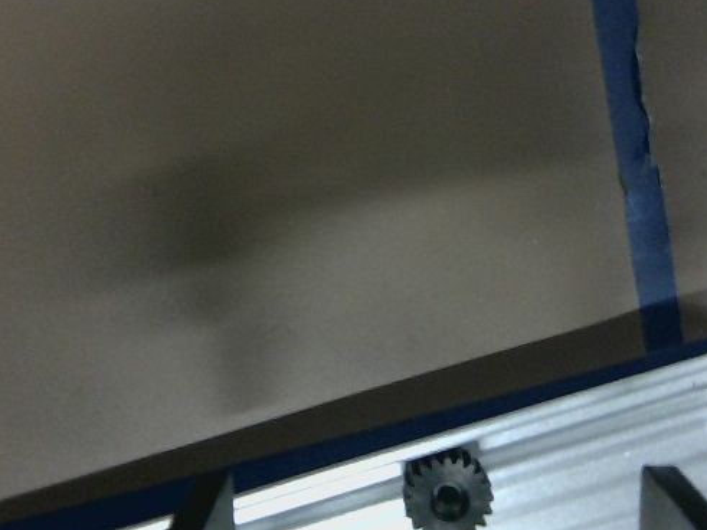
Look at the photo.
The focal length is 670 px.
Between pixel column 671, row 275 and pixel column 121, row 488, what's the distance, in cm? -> 14.8 centimetres.
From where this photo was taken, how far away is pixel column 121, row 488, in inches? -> 6.8 inches.
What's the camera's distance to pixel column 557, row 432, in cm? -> 17.0 centimetres.
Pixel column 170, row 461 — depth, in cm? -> 17.2 centimetres.
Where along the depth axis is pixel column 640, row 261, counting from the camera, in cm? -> 16.3 centimetres.
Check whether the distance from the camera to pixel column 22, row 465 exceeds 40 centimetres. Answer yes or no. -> No.
